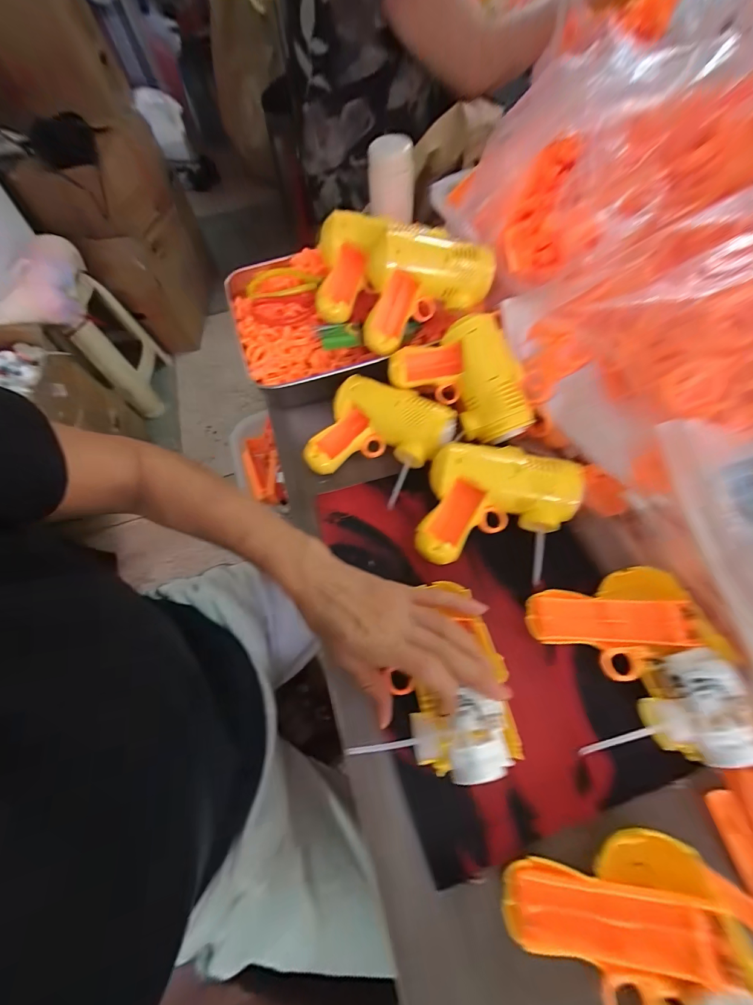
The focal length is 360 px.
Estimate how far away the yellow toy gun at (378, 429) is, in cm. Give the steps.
Edges: (308, 440), (452, 439)
True size ≈ 15.2 cm
Size in pixels = √((452 - 308)² + (440 - 439)²) = 144 px
Depth = focal length · true size / size in pixels = 360 · 15.2 / 144 = 38.0 cm
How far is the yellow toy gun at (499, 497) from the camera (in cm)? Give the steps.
Edges: (429, 485), (585, 485)
True size ≈ 14.4 cm
Size in pixels = 585 - 429 = 156 px
Depth = focal length · true size / size in pixels = 360 · 14.4 / 156 = 33.2 cm
